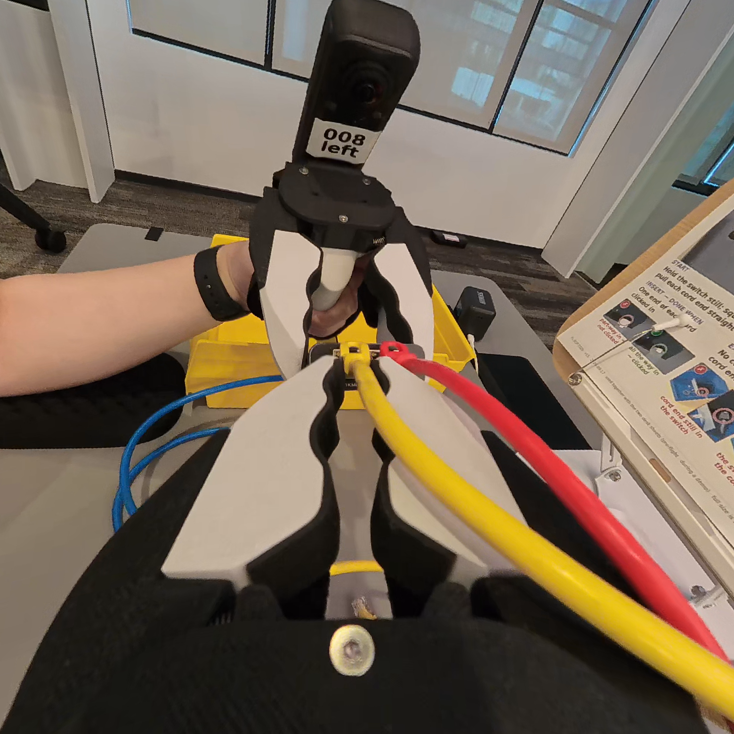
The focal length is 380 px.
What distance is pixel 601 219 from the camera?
2.977m

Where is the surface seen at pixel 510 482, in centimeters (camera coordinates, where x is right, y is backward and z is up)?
(3.0, -8.0, -2.5)

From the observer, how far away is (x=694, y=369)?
0.981 ft

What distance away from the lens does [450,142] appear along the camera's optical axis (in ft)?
9.036

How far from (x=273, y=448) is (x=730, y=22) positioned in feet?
11.799

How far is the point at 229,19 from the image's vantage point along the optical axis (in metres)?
2.160

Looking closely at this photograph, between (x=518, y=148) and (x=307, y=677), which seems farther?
(x=518, y=148)

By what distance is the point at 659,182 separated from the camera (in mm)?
2922

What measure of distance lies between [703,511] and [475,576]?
0.297 metres

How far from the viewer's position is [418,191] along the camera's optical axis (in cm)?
292.7

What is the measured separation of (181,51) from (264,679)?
2928mm

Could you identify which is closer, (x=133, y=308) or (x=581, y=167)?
(x=133, y=308)

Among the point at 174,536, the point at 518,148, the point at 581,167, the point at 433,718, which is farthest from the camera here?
the point at 581,167

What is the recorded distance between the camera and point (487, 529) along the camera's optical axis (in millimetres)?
60

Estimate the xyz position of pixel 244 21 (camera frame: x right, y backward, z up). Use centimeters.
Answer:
(-67.7, -217.8, 188.6)

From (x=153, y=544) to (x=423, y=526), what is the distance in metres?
0.049

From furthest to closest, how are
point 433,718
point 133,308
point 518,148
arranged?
point 518,148 → point 133,308 → point 433,718

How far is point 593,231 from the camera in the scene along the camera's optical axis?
3.035 meters

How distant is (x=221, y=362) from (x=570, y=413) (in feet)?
1.581

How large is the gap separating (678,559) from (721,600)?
0.149ft

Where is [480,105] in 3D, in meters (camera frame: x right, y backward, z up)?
(0.769, -2.713, 1.767)

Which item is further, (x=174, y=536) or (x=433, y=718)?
(x=174, y=536)

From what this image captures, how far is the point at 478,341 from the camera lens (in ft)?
2.093
